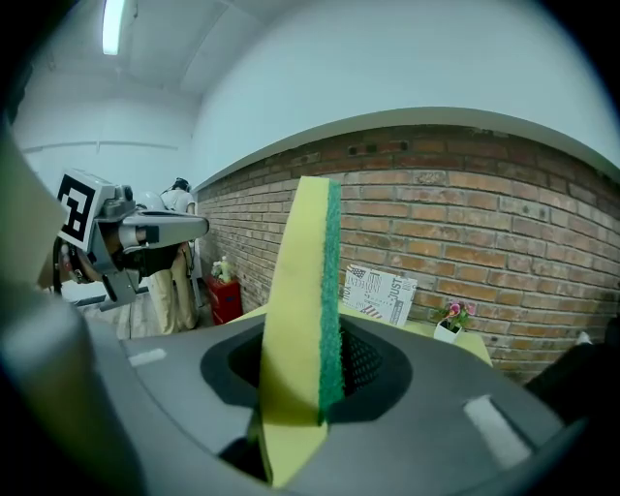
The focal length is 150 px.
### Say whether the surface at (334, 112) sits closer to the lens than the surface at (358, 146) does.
Yes.

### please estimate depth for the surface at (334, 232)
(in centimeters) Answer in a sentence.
Looking through the camera, the surface at (334, 232) is about 10.2 centimeters away.

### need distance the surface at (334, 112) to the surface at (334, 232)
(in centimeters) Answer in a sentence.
The segment joining the surface at (334, 112) and the surface at (334, 232) has a length of 52.6 centimeters.

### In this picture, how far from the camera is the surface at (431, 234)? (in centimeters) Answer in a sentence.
From where the picture was taken, the surface at (431, 234) is about 39.8 centimeters away.

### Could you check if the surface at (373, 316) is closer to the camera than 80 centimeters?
Yes.

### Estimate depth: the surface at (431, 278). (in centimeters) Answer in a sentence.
In camera coordinates, the surface at (431, 278) has a depth of 40.6 centimeters.

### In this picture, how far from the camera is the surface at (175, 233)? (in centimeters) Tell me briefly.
The surface at (175, 233) is at a depth of 13.0 centimeters.

